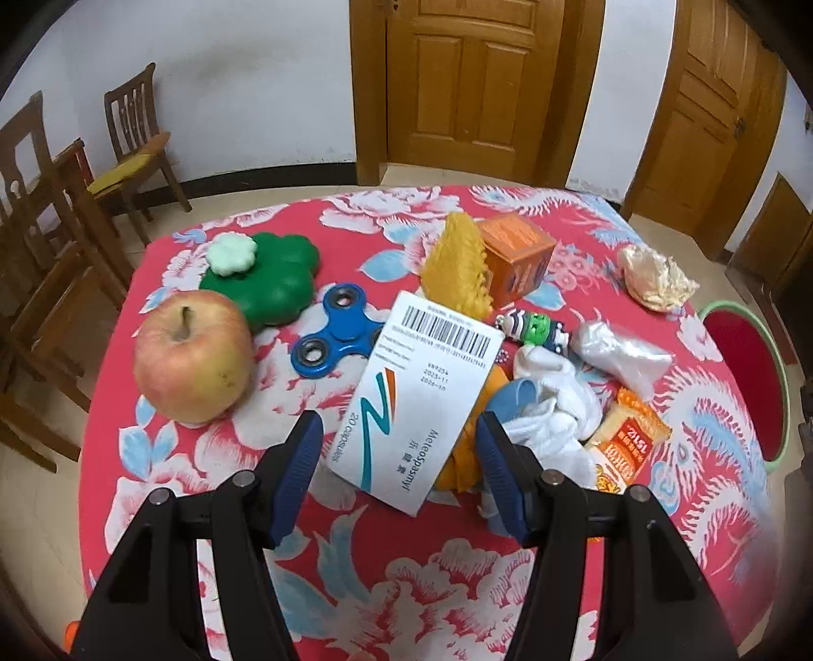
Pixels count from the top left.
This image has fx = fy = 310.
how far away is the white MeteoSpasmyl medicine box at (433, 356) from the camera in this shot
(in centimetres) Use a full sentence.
The white MeteoSpasmyl medicine box at (433, 356) has a depth from the camera of 12.7 centimetres.
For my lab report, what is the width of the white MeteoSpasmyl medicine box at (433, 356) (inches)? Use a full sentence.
Width-wise, the white MeteoSpasmyl medicine box at (433, 356) comes in at 1.9 inches.
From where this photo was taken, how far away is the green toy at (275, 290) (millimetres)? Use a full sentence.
From the viewpoint of this photo, the green toy at (275, 290) is 188 millimetres away.
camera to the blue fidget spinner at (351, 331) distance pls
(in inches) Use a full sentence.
The distance from the camera to the blue fidget spinner at (351, 331) is 7.3 inches.
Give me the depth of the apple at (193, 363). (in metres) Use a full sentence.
The apple at (193, 363) is at a depth of 0.120 metres.
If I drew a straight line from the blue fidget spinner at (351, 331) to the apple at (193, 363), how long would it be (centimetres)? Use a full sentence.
Measured point to point, the blue fidget spinner at (351, 331) and the apple at (193, 363) are 9.4 centimetres apart.
